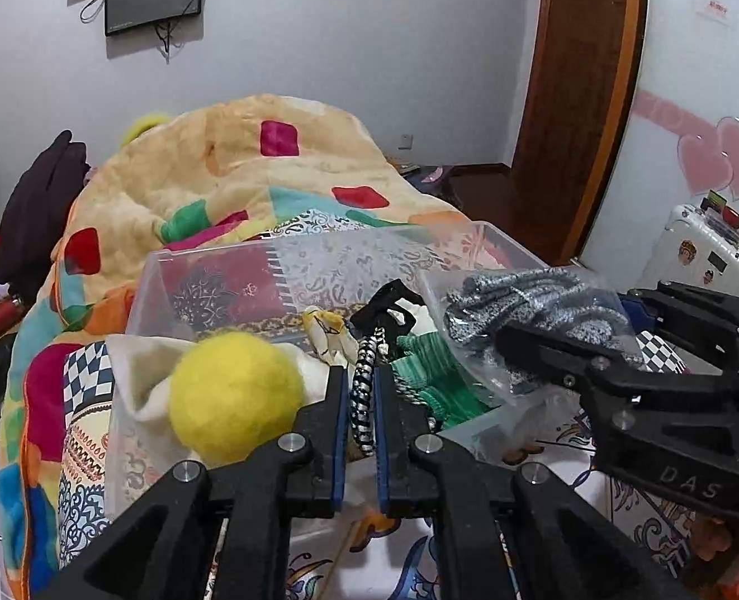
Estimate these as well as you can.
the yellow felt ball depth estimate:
9.5 cm
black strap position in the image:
column 390, row 301
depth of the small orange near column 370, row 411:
small orange not found
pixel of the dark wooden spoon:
dark wooden spoon not found
